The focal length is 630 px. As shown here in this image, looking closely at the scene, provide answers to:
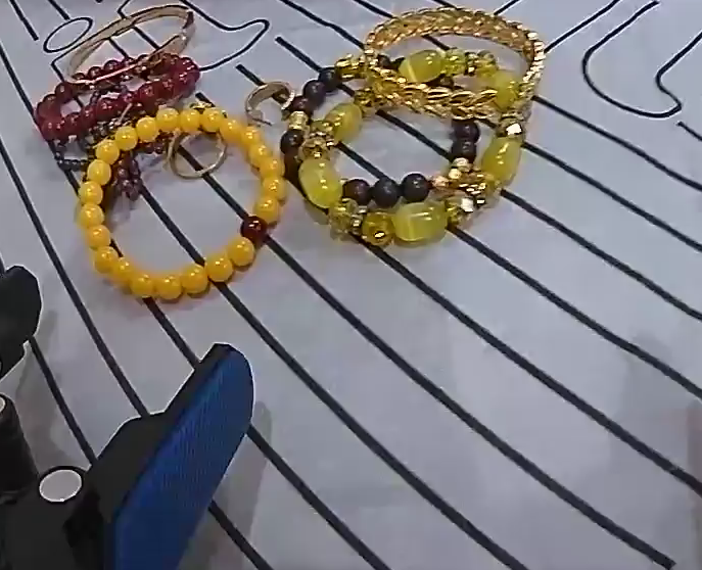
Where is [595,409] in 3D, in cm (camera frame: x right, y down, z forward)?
(5.1, 2.8, 12.9)

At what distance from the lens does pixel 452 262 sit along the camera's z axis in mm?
158

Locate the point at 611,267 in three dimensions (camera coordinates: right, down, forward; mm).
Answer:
(64, -3, 148)

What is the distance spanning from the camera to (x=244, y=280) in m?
0.167

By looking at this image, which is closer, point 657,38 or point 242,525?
point 242,525

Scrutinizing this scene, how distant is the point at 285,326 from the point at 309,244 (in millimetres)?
25

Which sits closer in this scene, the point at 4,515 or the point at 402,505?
the point at 4,515

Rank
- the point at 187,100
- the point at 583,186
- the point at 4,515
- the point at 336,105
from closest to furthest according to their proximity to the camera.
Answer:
1. the point at 4,515
2. the point at 583,186
3. the point at 336,105
4. the point at 187,100

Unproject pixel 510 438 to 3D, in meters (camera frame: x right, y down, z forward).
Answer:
(0.033, 0.034, 0.130)

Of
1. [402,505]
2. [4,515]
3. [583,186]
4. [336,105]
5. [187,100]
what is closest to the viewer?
[4,515]

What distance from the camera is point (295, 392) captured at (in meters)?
0.147

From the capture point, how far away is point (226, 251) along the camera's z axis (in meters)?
0.167

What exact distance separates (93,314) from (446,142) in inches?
4.52

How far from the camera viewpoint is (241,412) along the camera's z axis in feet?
0.402

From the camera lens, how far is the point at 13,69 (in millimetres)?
252

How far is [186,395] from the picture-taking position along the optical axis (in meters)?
0.106

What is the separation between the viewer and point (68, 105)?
0.753 feet

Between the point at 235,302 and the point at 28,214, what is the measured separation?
0.092 metres

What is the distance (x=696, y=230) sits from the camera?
0.148m

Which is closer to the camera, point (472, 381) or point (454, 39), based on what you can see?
point (472, 381)

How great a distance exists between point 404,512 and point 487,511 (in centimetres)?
1.7

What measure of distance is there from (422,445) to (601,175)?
0.090m

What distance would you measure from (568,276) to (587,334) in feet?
0.056
